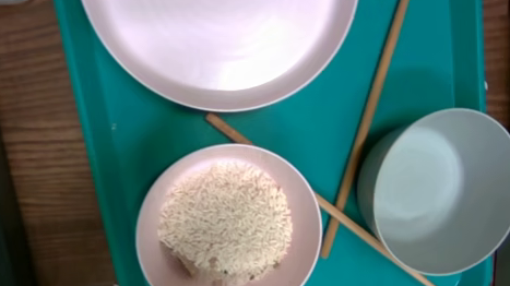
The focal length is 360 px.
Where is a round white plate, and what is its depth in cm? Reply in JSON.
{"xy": [226, 45], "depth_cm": 24.9}
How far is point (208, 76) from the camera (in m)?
0.249
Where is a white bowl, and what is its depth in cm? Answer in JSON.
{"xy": [439, 191], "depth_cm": 29.4}
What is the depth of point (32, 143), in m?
0.245
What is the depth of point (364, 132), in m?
0.273
